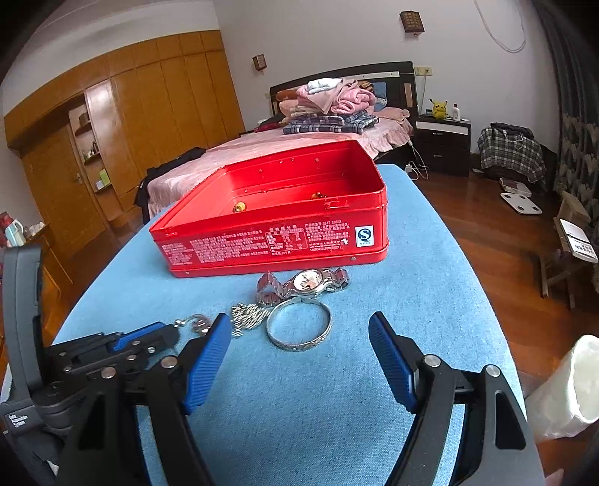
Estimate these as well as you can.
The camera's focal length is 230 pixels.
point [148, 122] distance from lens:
2.2 m
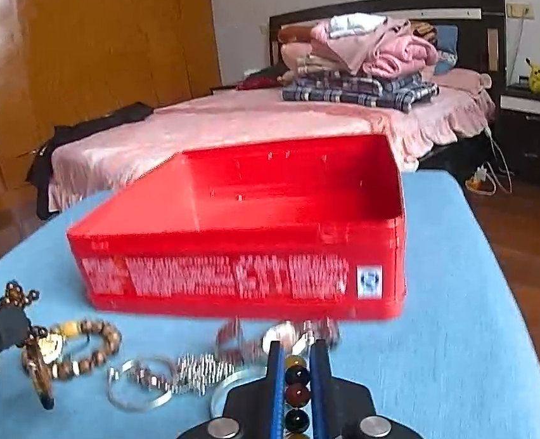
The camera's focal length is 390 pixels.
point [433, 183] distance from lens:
0.5 m
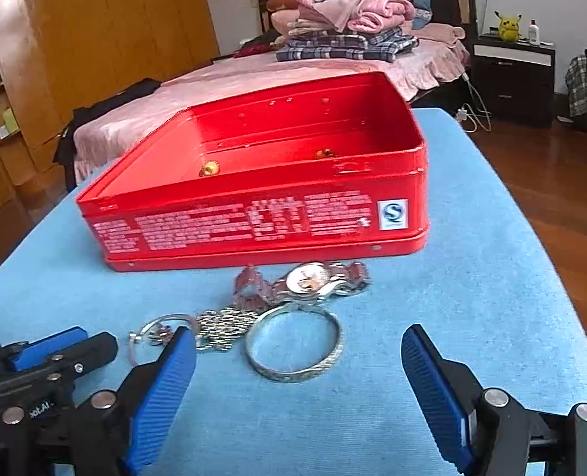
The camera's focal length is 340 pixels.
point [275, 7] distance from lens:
1.7 m
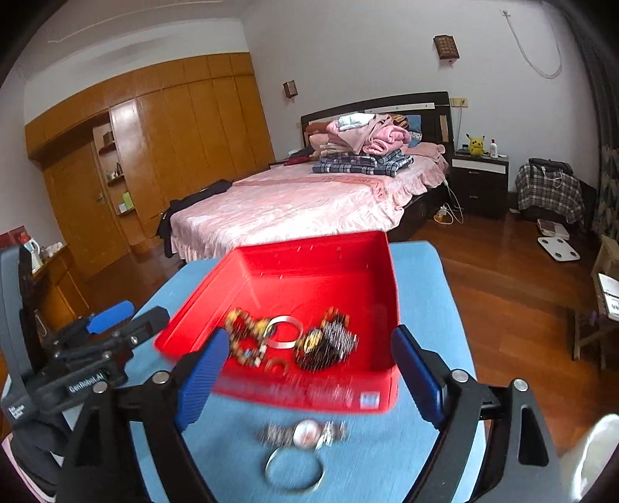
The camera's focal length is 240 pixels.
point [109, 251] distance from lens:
2.6 m
